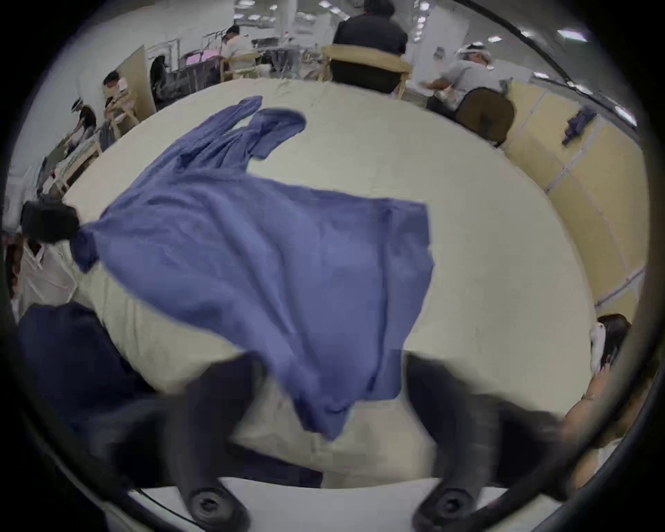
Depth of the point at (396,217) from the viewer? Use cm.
Around 22.4cm.

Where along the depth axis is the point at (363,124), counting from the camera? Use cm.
Around 38.6cm.

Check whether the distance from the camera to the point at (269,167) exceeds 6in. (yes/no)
Yes.

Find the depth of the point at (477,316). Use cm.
Around 18.2cm.

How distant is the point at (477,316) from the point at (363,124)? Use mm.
Around 456mm.

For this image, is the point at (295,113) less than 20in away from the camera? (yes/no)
Yes.

